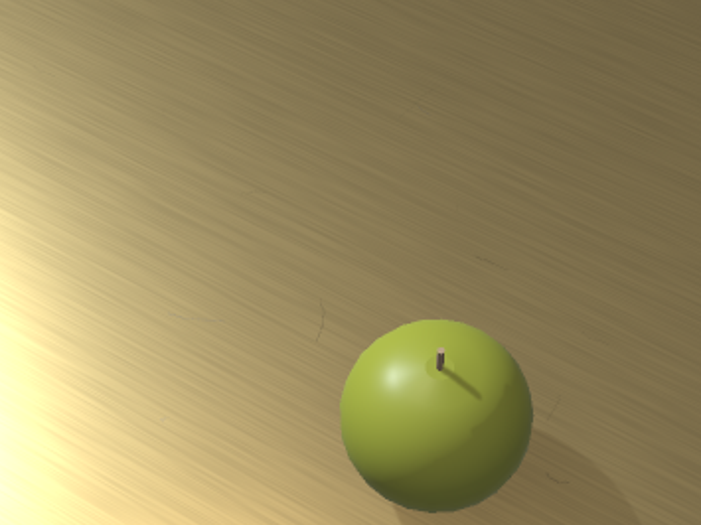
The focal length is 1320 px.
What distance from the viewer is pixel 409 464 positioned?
0.430 m

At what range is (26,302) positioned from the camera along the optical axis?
1.740 ft

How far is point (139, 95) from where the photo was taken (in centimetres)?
59.8

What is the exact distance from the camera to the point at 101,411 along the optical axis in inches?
19.66

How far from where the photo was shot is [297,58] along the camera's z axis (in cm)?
61.2
